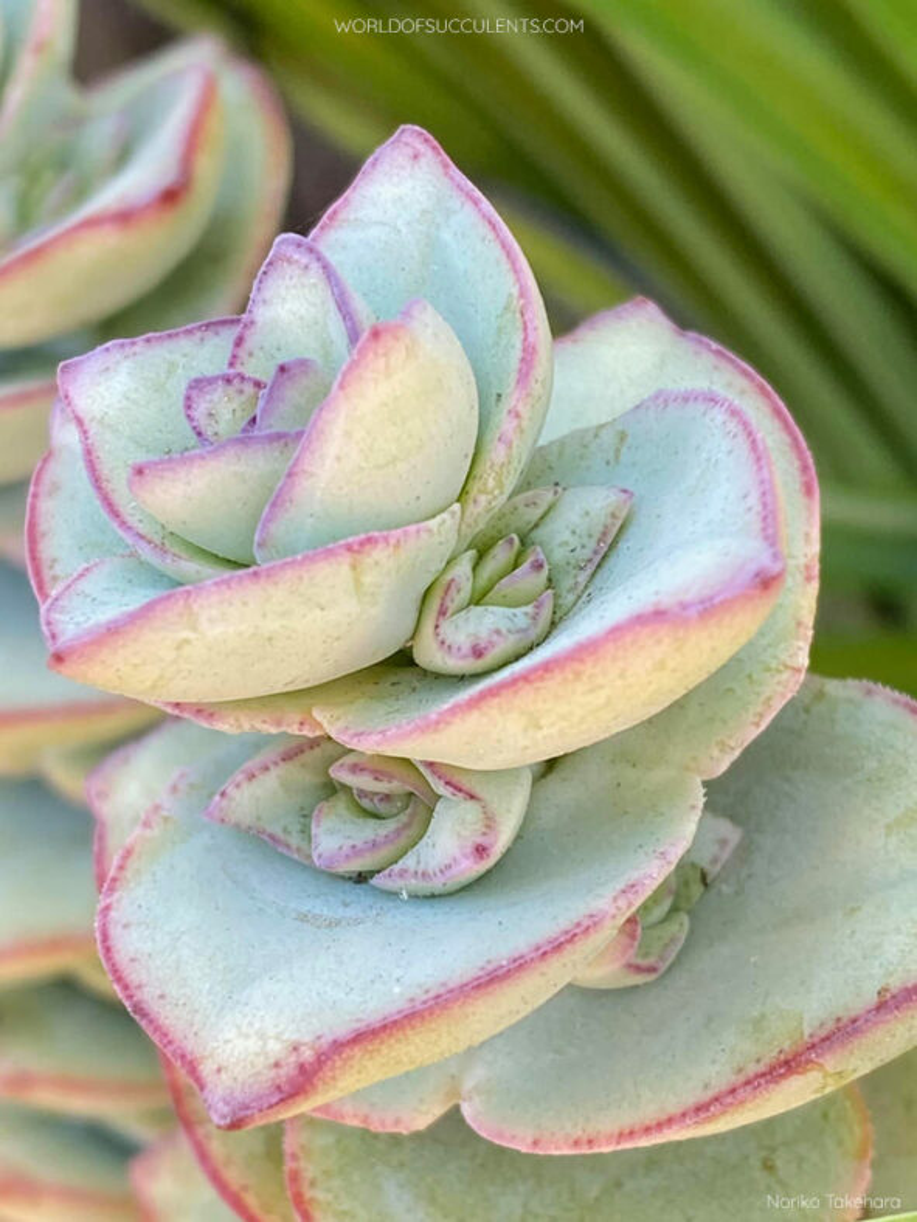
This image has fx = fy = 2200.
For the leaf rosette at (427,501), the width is 7 centimetres.
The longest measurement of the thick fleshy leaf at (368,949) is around 6 centimetres.
